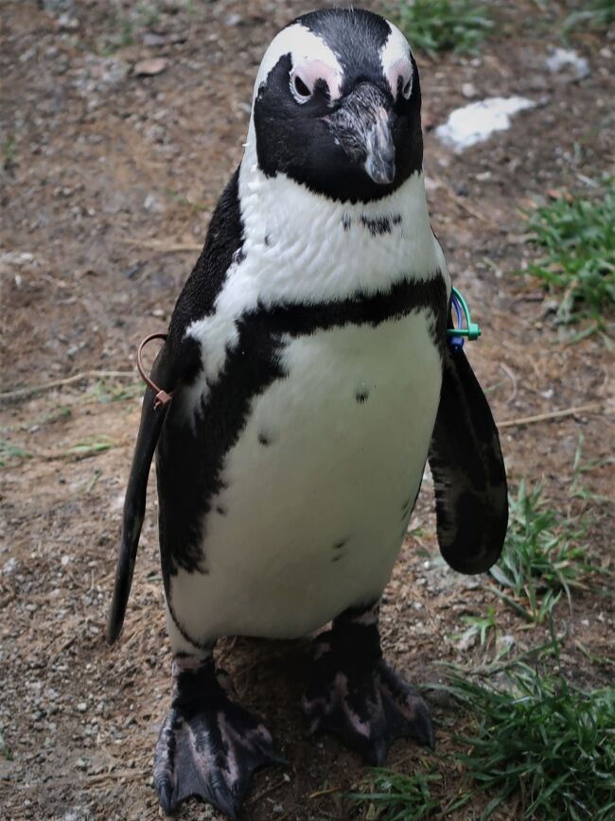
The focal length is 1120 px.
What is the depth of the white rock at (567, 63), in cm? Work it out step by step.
Opposite edges: (546, 58), (589, 69)
True span ≈ 17.1 cm
Apparent span = sqrt((589 - 546)^2 + (69 - 58)^2) = 44 px
Depth = focal length * true span / apparent span = 1120 * 17.1 / 44 = 435.3 cm
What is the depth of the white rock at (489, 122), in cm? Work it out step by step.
Opposite edges: (440, 141), (530, 100)
True span ≈ 36.6 cm
Apparent span = sqrt((530 - 440)^2 + (141 - 100)^2) = 99 px
Depth = focal length * true span / apparent span = 1120 * 36.6 / 99 = 414.1 cm
